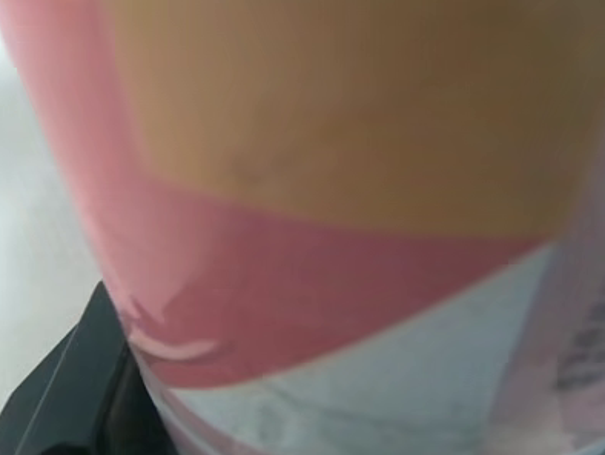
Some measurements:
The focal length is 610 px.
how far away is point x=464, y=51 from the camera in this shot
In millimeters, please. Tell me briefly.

The distance between the lens and point x=464, y=51 is 37 millimeters.

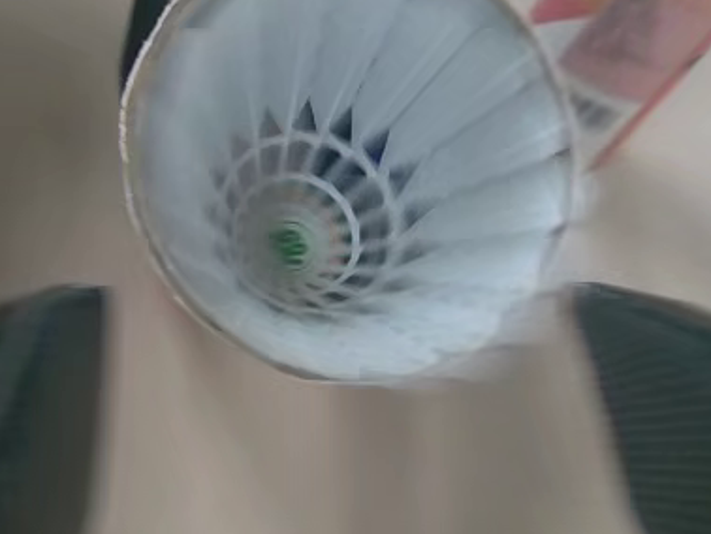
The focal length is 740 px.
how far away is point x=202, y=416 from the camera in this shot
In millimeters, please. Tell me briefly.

The distance between the lens and point x=202, y=416 is 209 millimeters.

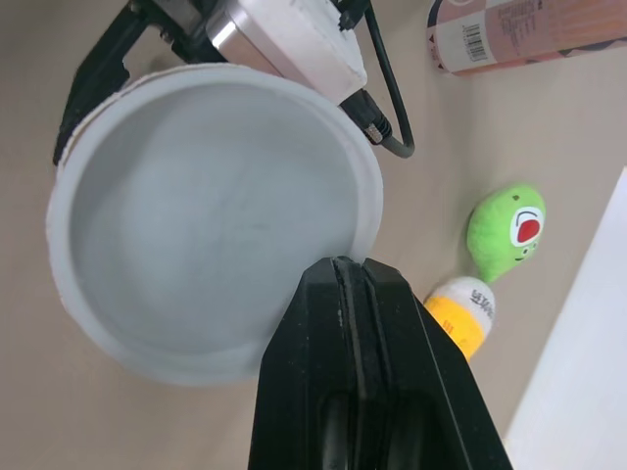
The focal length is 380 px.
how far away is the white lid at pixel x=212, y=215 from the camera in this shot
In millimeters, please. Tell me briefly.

The distance between the lens and the white lid at pixel x=212, y=215 is 98 millimeters.

